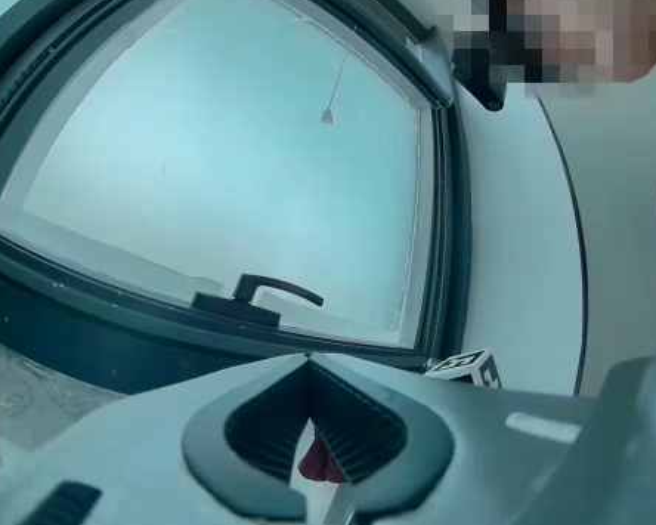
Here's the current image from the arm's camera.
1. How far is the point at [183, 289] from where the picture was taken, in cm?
I'd say 25.4 centimetres.
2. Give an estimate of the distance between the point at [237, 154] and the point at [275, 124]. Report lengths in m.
The distance is about 0.098 metres.
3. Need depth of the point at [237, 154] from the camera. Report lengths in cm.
Close to 30.4 centimetres.
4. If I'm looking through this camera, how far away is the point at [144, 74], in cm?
Maybe 21.0 centimetres.
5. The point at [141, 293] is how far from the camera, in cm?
I'd estimate 20.4 centimetres.
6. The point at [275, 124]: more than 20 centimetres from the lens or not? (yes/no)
yes
